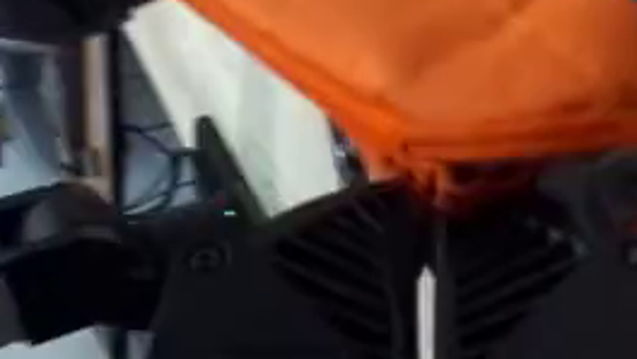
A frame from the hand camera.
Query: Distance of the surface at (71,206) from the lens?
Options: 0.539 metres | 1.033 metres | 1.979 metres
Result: 0.539 metres
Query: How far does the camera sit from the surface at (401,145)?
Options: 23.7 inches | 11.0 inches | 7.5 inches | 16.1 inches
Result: 7.5 inches
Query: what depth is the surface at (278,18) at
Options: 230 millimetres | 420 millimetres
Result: 230 millimetres
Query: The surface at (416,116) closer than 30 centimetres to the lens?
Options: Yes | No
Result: Yes
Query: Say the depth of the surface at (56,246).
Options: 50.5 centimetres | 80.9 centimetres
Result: 50.5 centimetres
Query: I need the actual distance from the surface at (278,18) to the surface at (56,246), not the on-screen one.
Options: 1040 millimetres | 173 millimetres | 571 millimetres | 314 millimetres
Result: 314 millimetres
